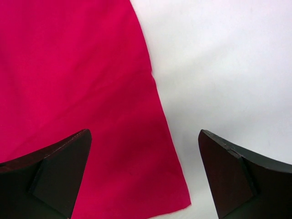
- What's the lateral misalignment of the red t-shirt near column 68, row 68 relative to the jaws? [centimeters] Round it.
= left by 9
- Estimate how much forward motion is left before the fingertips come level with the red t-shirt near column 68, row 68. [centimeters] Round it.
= 9
